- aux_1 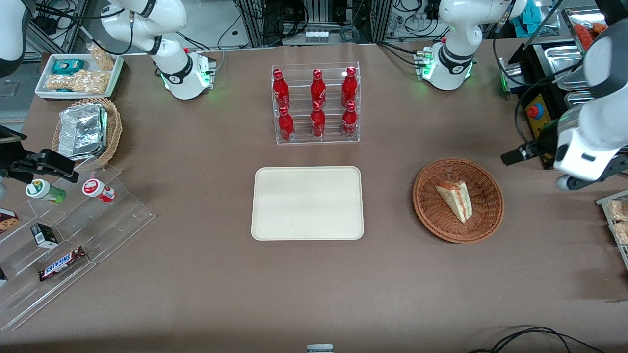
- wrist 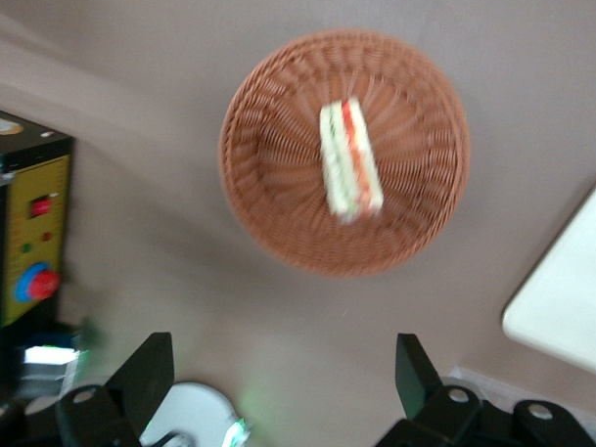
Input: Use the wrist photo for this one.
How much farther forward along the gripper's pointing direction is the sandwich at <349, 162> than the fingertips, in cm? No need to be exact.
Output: 26
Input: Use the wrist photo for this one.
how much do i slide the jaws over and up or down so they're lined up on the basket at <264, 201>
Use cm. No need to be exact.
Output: left by 5 and up by 2
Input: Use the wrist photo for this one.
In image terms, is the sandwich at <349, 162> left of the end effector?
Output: No
